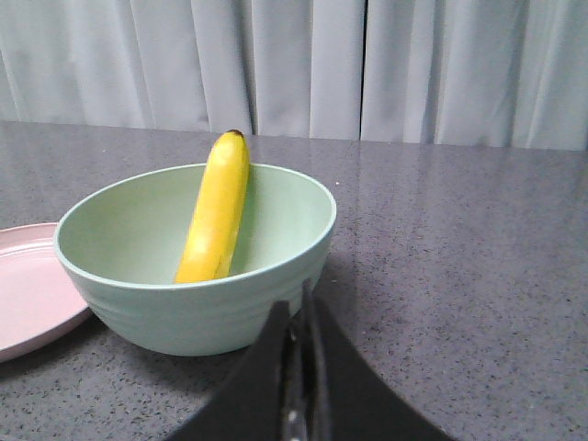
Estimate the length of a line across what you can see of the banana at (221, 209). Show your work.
Physical size: about 3.8 cm
Opposite edges: (196, 203), (240, 215)
Size in the image = sqrt((240 - 196)^2 + (215 - 203)^2) = 46 px
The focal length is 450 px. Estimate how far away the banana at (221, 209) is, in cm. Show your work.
Distance from the camera = focal length * physical size / size in the image = 450 * 3.8 / 46 = 37.2 cm
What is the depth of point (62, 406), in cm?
29.9
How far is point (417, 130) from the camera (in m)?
0.77
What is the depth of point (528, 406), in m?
0.29
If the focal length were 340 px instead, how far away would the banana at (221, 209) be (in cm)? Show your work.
Distance from the camera = focal length * physical size / size in the image = 340 * 3.8 / 46 = 28.1 cm
